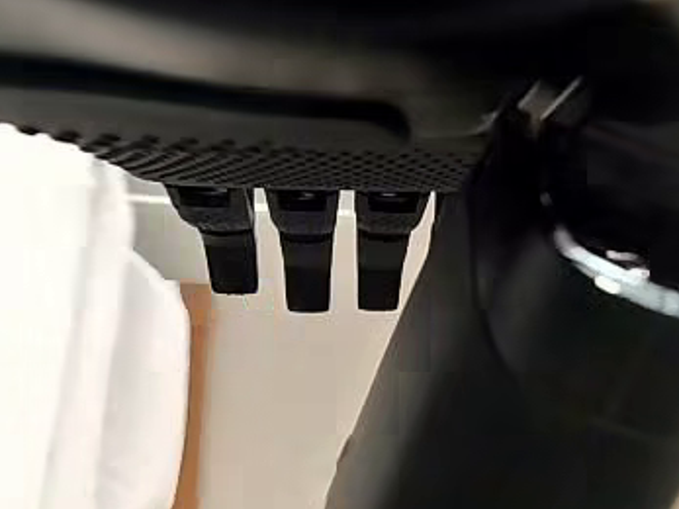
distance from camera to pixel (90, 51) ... 0.06 meters
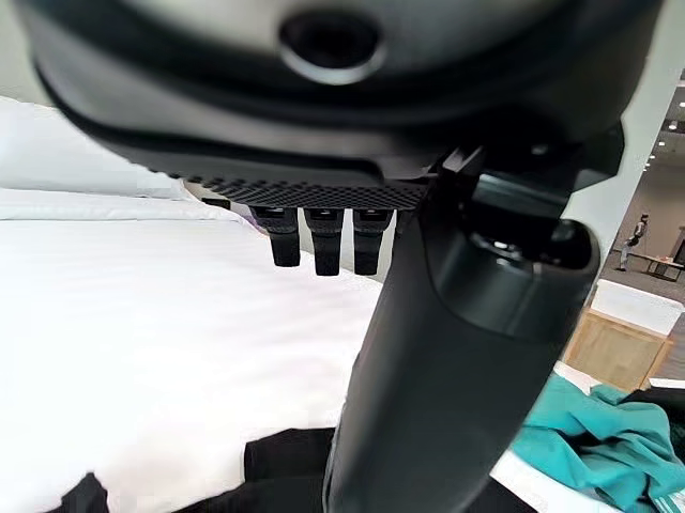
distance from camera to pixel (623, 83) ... 0.05 meters
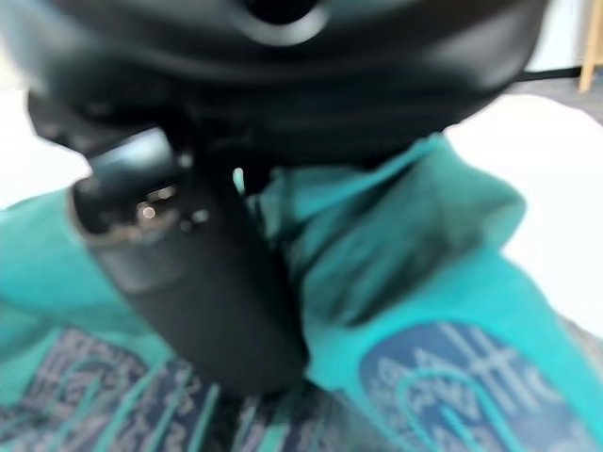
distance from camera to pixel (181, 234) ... 0.06 meters
